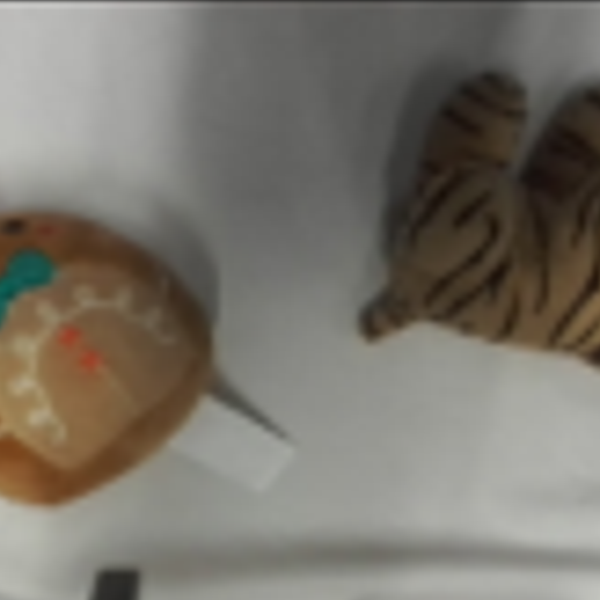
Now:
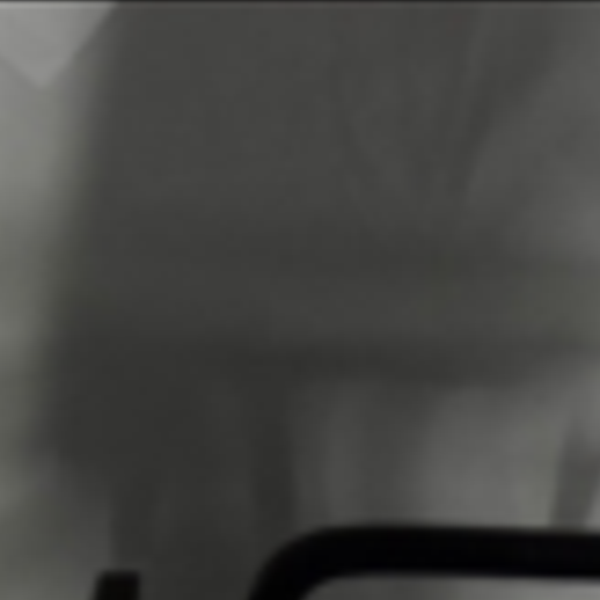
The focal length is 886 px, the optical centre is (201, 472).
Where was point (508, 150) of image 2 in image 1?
[449, 502]
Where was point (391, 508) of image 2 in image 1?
out of view
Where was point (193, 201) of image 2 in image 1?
[318, 527]
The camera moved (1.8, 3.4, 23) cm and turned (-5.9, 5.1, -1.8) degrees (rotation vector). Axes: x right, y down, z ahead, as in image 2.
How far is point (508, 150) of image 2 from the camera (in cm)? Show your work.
In image 1: (449, 502)
Lens distortion: small
Without the rotation = (449, 502) rotated by (5.9, -5.1, 1.8) degrees = (366, 417)
Parallax in y = 417 - 150 = 267 px
Pixels from centre = 417 - 472 = -55 px
Depth = (focal length * move down - pixels from centre * move ahead) / parallax = (886 * 3.4 - (-55) * 23) / 267 = (3012.4 - (-1265)) / 267 = 4277.4 / 267 = 16.0 cm
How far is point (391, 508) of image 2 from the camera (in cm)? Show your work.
In image 1: out of view, so can't triangulate
Depth by eye ~ 18.7 cm
